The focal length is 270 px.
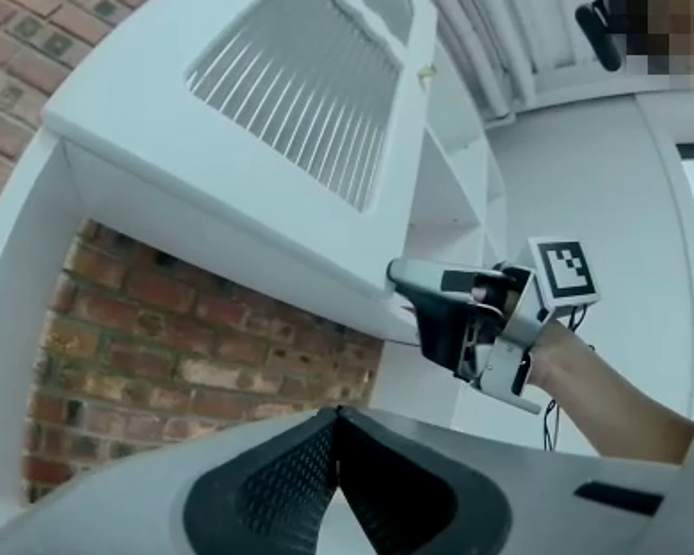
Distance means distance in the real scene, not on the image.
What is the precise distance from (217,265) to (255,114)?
8.98 inches

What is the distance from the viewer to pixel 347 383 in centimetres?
72.8

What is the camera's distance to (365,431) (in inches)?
3.38

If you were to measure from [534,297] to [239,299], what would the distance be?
1.522 ft

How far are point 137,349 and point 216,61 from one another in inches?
16.52

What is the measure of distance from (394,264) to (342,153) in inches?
4.63

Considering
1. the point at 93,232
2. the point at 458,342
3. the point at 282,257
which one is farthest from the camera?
the point at 93,232

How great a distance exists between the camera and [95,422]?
0.29 metres

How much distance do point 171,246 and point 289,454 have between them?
318 mm

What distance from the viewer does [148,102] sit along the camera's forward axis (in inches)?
4.52

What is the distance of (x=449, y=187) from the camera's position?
54.5cm

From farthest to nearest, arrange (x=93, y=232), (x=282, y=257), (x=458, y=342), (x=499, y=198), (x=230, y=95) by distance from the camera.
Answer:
(x=499, y=198) > (x=93, y=232) > (x=458, y=342) > (x=282, y=257) > (x=230, y=95)

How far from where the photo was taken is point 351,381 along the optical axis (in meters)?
0.74

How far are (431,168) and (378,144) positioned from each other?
0.27m

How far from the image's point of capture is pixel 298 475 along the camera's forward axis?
0.245 feet

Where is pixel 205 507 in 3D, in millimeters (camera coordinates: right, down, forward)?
(-30, 51, 44)

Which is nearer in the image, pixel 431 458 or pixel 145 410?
pixel 431 458

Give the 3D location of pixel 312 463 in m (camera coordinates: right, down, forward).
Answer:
(-0.011, 0.066, 0.083)

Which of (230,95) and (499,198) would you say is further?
(499,198)

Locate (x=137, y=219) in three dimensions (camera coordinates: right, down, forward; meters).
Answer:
(-0.211, -0.059, 0.224)

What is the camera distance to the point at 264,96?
0.18 m

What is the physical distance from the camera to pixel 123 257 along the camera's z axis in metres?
0.34

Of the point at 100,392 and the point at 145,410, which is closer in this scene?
the point at 100,392
